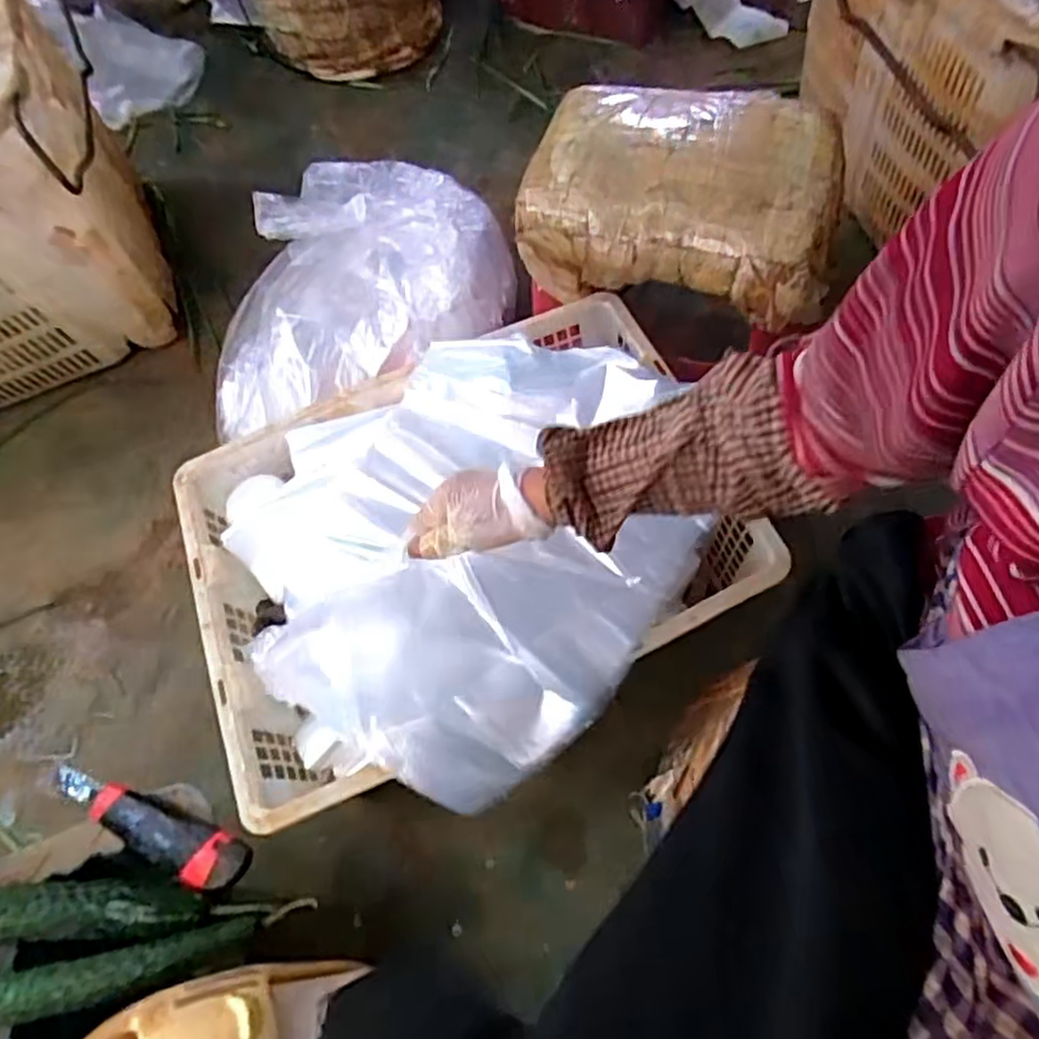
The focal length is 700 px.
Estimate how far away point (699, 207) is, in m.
0.675
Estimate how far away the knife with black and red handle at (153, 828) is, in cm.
56.0
